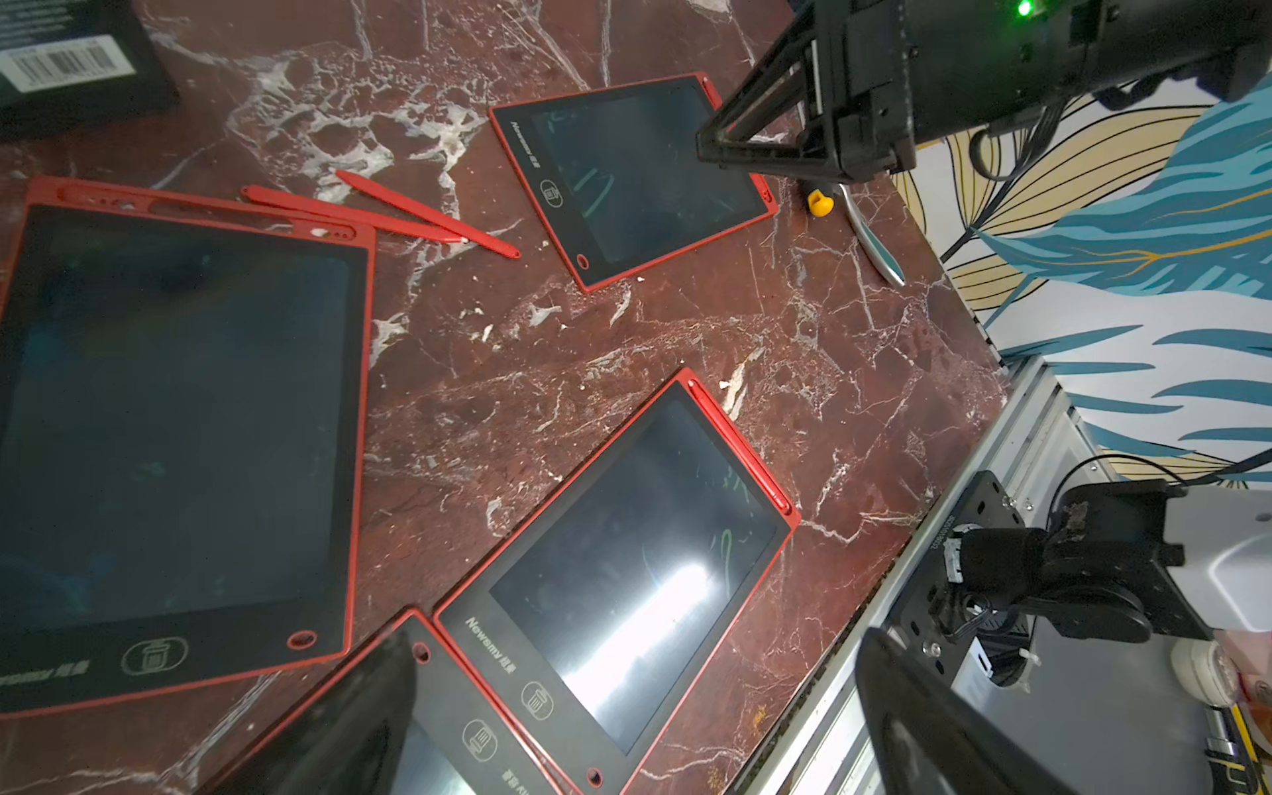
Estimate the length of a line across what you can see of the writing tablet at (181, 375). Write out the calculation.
Physical size ≈ 22.5 cm
Opposite edges: (164, 689), (191, 197)
Size in the image = √((191 - 164)² + (689 - 197)²) = 493 px
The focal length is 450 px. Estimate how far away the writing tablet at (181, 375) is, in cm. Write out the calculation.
Depth = focal length · physical size / size in the image = 450 · 22.5 / 493 = 20.5 cm
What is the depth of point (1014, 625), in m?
0.398
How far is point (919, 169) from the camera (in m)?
0.560
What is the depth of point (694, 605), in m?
0.295
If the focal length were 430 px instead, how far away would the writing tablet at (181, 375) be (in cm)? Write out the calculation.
Depth = focal length · physical size / size in the image = 430 · 22.5 / 493 = 19.6 cm
